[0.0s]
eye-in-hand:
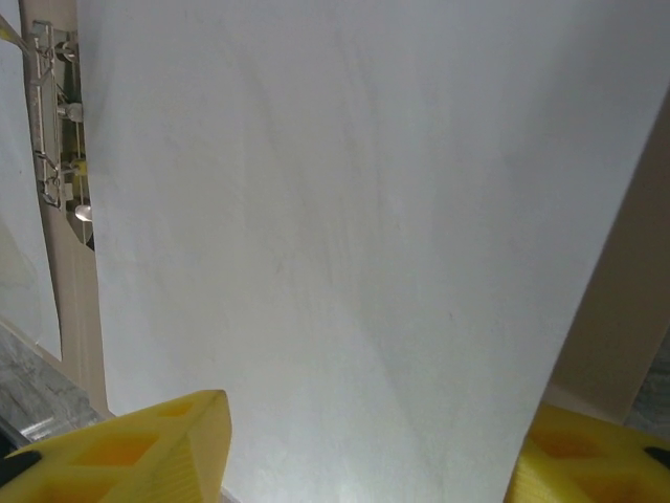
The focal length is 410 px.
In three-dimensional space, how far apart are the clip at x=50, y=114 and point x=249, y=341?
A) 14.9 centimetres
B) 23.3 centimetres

A

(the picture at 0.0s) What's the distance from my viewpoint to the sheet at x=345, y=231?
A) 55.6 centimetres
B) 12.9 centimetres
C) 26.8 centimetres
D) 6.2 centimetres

B

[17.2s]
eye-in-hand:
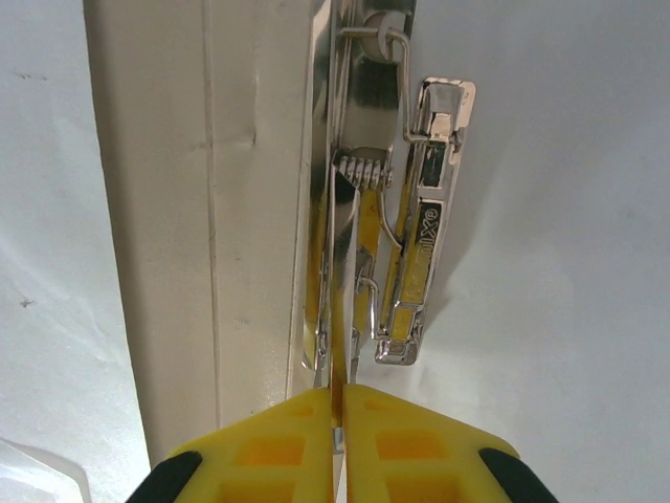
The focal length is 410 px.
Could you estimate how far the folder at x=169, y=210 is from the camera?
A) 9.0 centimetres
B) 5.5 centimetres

A

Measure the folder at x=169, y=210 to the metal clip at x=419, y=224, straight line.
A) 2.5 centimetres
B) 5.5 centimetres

B

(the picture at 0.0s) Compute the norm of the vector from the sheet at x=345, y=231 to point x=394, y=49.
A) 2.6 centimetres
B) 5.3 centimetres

B

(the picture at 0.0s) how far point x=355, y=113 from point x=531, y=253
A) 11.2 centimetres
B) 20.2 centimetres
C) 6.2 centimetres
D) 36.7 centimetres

C

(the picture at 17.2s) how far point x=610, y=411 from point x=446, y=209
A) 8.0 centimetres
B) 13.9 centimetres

A

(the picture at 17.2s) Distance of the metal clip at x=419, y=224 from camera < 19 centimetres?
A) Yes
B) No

A

